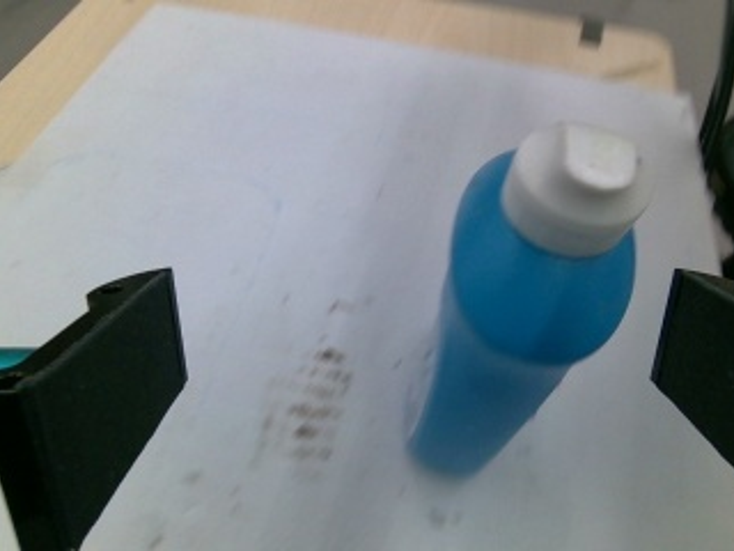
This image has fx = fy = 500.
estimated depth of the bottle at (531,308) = 5 inches.
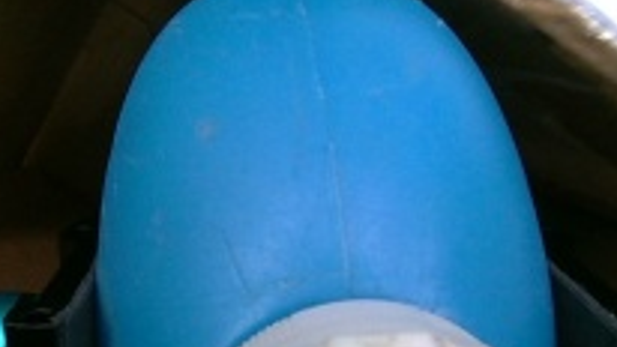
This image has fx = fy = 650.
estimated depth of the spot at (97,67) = 9 inches.
